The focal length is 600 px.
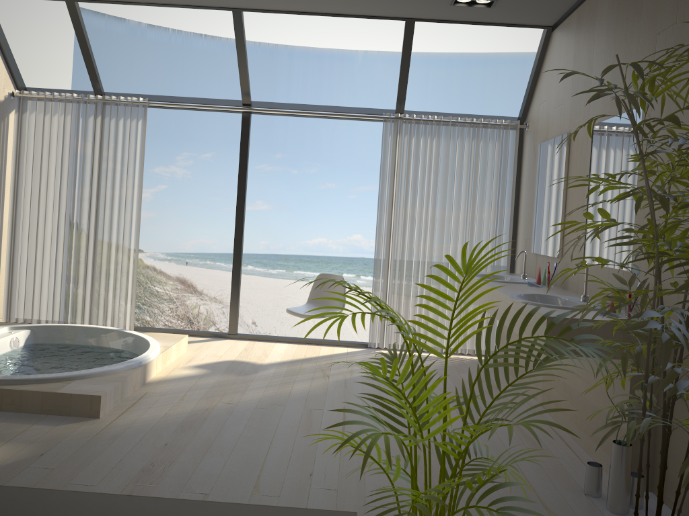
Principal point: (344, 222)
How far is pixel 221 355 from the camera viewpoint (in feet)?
15.6

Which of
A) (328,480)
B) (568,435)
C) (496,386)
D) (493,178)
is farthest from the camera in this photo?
(493,178)

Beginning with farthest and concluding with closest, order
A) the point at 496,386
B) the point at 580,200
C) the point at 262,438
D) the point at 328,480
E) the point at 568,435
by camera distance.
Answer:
the point at 496,386
the point at 580,200
the point at 568,435
the point at 262,438
the point at 328,480

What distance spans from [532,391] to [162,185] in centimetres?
1231

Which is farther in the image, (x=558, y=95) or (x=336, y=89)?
(x=336, y=89)

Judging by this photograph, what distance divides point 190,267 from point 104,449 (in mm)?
12618

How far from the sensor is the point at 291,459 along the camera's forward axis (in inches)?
111

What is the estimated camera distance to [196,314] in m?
15.2

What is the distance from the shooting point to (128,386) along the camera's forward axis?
11.8ft

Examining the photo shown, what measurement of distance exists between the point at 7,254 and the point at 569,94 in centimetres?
486

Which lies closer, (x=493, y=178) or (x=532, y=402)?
(x=532, y=402)

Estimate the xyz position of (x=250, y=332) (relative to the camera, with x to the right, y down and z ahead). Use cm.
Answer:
(-245, 287, 1555)

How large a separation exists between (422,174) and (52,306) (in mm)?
3505

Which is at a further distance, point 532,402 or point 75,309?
point 75,309

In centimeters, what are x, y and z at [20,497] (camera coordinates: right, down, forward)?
(-130, 111, 239)

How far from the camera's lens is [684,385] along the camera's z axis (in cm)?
142

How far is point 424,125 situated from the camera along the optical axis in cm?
525

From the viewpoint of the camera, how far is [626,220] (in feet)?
10.4

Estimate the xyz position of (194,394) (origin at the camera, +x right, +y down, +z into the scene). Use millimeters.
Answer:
(-937, 1077, 3728)

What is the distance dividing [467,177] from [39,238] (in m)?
3.83

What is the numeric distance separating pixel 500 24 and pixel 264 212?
11461mm

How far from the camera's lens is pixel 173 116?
14.8m

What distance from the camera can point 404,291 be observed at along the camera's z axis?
5265mm
